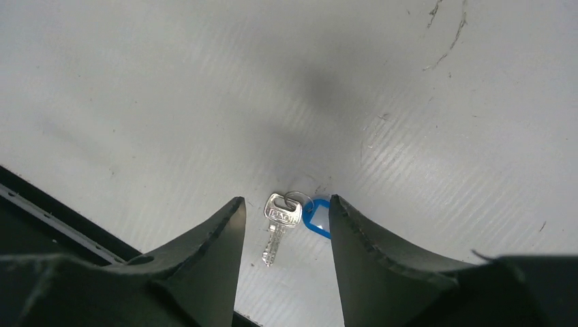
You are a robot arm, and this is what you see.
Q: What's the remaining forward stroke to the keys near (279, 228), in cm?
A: approximately 1.3 centimeters
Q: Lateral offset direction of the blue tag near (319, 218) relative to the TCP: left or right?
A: right
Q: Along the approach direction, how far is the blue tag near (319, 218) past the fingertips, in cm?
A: approximately 1.5 centimeters
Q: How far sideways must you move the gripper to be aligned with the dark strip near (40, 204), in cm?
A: left 19.6 centimeters
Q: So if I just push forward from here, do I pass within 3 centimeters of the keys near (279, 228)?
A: no
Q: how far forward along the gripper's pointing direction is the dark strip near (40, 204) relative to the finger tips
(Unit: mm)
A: approximately 42 millimeters
